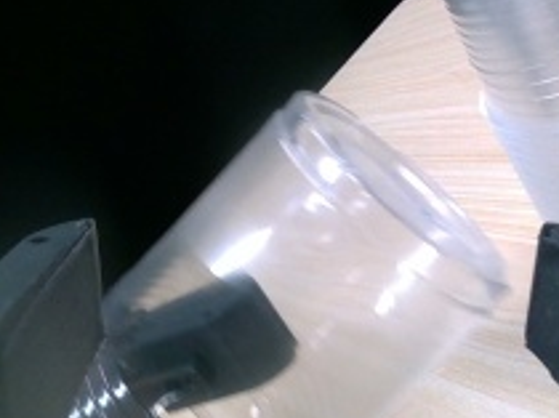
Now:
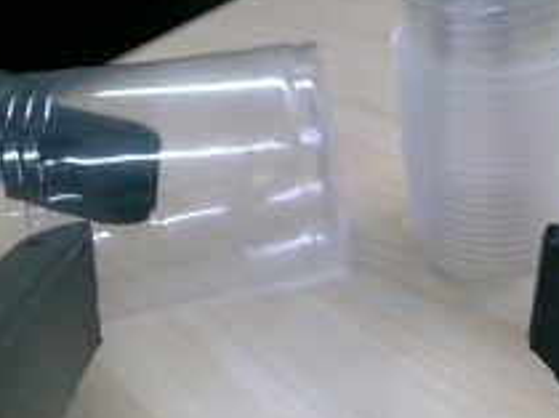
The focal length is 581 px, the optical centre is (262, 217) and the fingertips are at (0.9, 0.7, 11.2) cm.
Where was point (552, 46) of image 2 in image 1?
out of view
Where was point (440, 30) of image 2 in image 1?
[530, 88]
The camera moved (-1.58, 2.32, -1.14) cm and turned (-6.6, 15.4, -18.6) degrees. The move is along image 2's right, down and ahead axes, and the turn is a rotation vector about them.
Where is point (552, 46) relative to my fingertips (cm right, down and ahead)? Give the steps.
In image 1: out of view, so can't triangulate
Depth ≈ 17.7 cm
Right of the camera = (x - centre x) * depth / focal length = (552 - 262) * 17.7 / 581 = 8.8 cm
Down from the camera = (y - centre y) * depth / focal length = (46 - 217) * 17.7 / 581 = -5.2 cm
Offset = (right, down, depth) - fingertips = (8.8, -5.2, 17.7) - (0.9, 0.7, 11.2) = (7.9, -5.9, 6.5) cm
Is that point where the fingertips would close? no
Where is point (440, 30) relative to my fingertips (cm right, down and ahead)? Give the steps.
In image 1: (530, 88)
Lens distortion: small
Without the rotation = (530, 88) rotated by (6.6, -15.4, 18.6) degrees = (399, 95)
Shift in y = 95 - 30 = 65 px
Pixels from centre = 95 - 217 = -122 px
Depth = (focal length * move down - pixels from centre * move ahead) / shift = (581 * 2.32 - (-122) * (-1.14)) / 65 = (1347.92 - 139.08) / 65 = 1208.84 / 65 = 18.6 cm
Right of the camera = (x - centre x) * depth / focal length = (440 - 262) * 18.6 / 581 = 5.7 cm
Down from the camera = (y - centre y) * depth / focal length = (30 - 217) * 18.6 / 581 = -6.0 cm
Offset = (right, down, depth) - fingertips = (5.7, -6.0, 18.6) - (0.9, 0.7, 11.2) = (4.8, -6.7, 7.4) cm
Is that point where the fingertips would close? no
